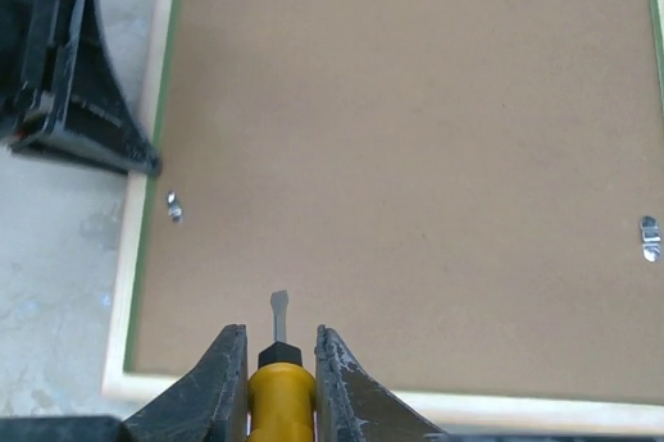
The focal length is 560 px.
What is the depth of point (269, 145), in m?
0.360
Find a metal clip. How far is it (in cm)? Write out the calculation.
Location: (650, 227)
Endpoints: (648, 216), (653, 260)
Size in the image = sqrt((653 - 648)^2 + (260 - 216)^2) = 44 px
True size: about 2.4 cm
Distance from the camera = focal length * true size / size in the image = 560 * 2.4 / 44 = 30.5 cm
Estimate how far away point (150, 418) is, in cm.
8.4
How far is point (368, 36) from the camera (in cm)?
36.2
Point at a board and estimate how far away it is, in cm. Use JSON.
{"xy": [423, 121], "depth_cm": 34.0}
